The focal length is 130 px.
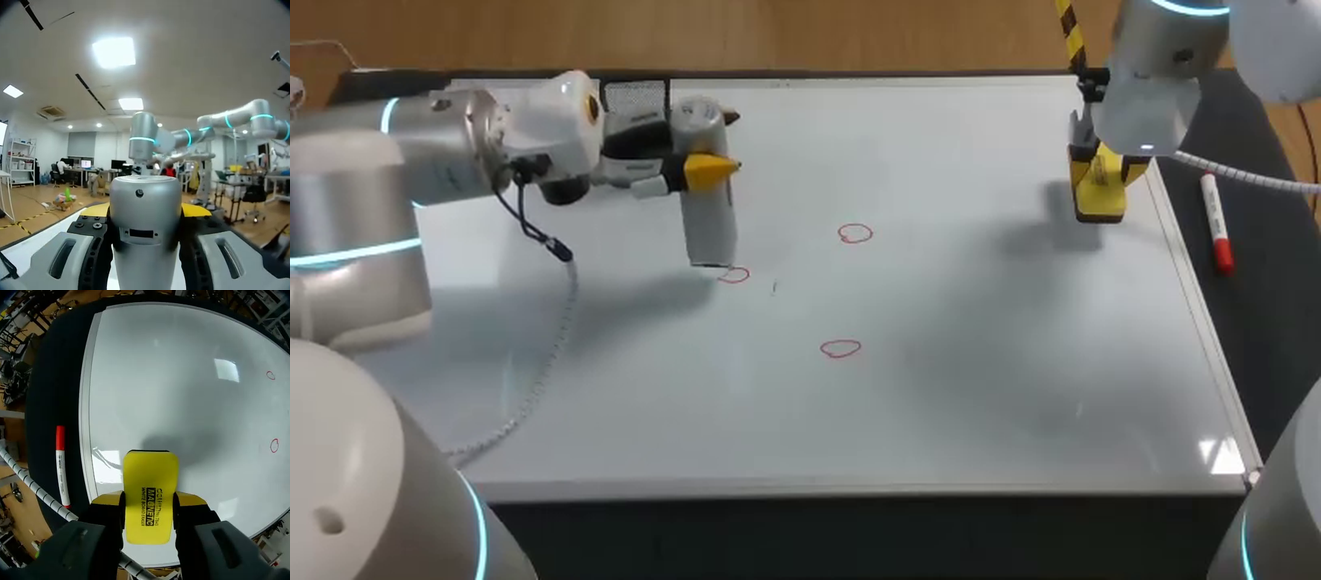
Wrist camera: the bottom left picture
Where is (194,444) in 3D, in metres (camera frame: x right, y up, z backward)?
(0.067, -0.013, -0.164)

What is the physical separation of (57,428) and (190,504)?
7.87 inches

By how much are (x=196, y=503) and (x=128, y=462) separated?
61 mm

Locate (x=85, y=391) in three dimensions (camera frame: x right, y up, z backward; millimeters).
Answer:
(-89, 65, -166)

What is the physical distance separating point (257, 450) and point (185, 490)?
152 millimetres

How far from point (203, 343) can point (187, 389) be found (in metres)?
0.105

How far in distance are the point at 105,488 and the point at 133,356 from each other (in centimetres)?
20.0

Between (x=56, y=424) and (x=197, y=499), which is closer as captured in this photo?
(x=197, y=499)

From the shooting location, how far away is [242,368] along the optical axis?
15.9cm

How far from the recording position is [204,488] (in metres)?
0.165

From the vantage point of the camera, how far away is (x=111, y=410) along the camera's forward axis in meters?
0.166

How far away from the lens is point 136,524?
0.094 meters

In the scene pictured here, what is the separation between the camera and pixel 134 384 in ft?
0.538

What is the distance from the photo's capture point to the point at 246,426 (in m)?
0.161

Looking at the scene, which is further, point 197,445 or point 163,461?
point 197,445

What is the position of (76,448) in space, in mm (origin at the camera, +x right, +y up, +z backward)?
(-103, -19, -172)

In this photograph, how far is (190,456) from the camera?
165 millimetres

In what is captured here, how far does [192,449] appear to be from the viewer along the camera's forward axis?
0.164 metres

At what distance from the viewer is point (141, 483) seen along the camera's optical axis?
0.097 meters

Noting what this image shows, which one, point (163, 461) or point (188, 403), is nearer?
point (163, 461)

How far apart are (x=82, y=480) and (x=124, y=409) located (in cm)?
12.5
